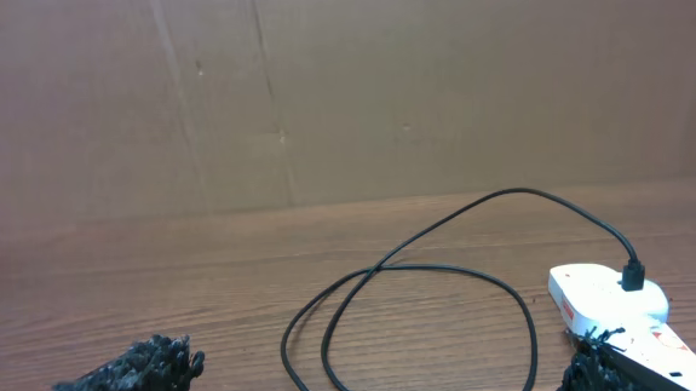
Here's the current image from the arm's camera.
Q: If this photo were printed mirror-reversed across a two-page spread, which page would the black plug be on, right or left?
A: left
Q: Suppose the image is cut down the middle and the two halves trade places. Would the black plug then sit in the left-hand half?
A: yes
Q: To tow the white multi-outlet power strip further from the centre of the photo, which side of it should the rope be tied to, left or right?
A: right
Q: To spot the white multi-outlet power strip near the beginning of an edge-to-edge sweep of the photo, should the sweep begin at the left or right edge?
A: right
